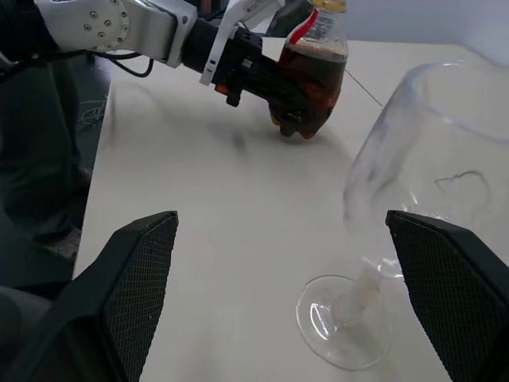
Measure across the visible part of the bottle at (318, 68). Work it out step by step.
True size: about 6.7 cm
Opposite edges: (279, 61), (343, 74)
Size in the image = sqrt((343 - 279)^2 + (74 - 61)^2) = 65 px
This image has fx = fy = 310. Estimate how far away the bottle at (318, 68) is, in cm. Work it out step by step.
Distance = focal length * true size / size in the image = 310 * 6.7 / 65 = 32.0 cm
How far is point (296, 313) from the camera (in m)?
0.22
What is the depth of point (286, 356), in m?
0.20
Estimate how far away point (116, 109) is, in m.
0.37
